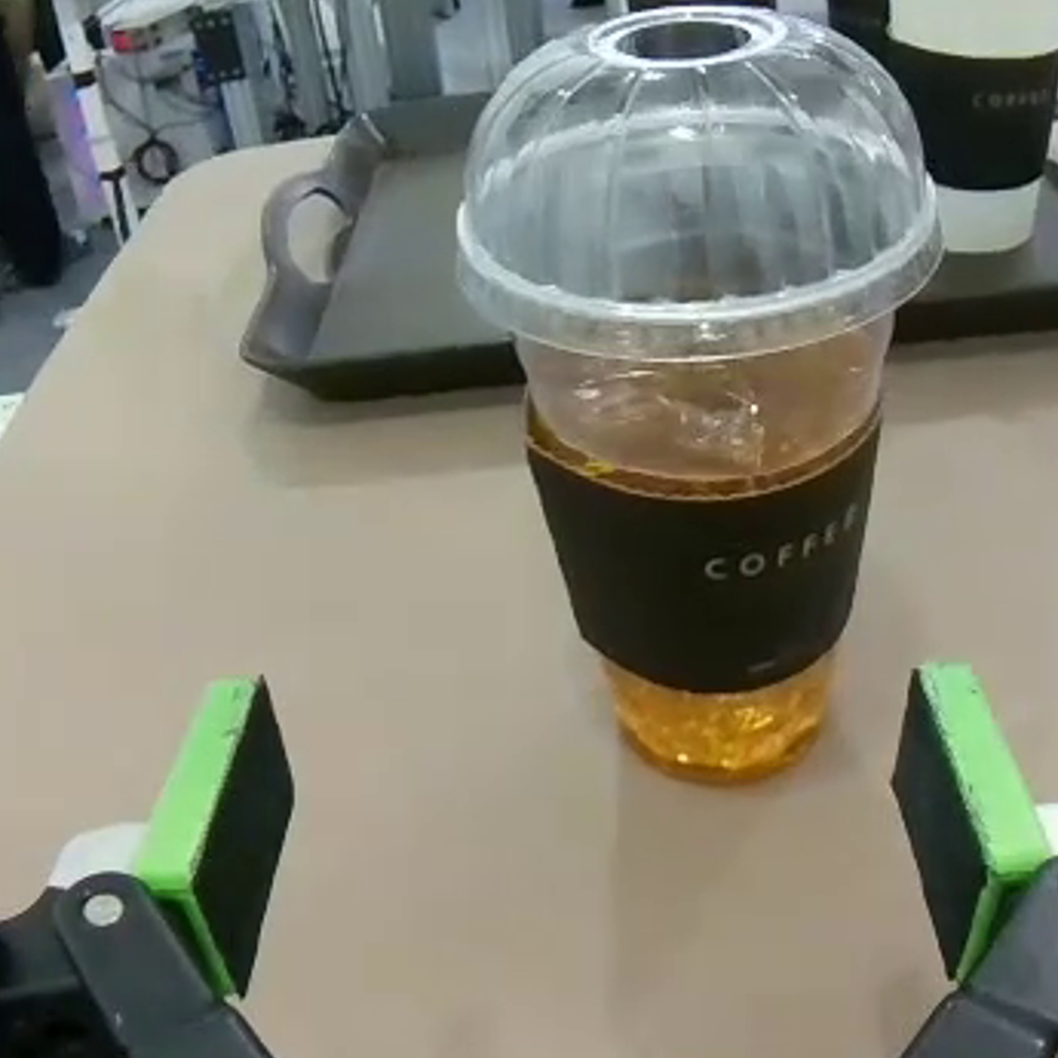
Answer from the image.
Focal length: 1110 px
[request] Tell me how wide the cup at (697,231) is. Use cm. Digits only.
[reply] 7.3
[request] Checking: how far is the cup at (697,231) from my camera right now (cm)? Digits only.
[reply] 17.5
